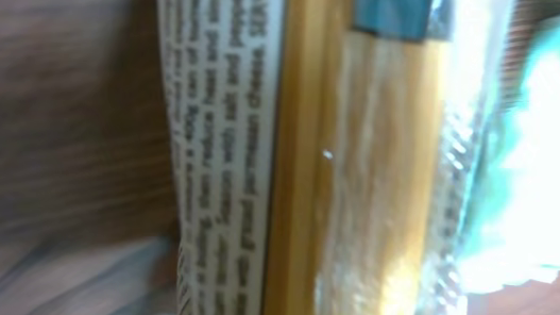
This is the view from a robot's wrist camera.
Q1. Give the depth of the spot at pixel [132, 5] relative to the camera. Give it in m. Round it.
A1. The spot at pixel [132, 5] sits about 0.09 meters away.

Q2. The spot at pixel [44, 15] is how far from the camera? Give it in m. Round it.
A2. It's about 0.09 meters away.

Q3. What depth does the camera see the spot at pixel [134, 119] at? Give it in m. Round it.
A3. About 0.10 meters.

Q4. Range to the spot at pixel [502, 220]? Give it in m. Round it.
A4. Roughly 0.14 meters.

